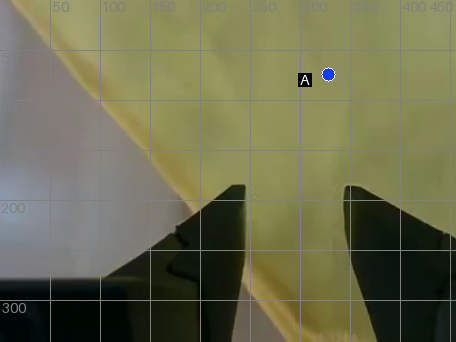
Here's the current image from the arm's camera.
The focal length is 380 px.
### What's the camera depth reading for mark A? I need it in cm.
15.1

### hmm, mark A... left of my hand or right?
right

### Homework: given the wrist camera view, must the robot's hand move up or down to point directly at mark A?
up

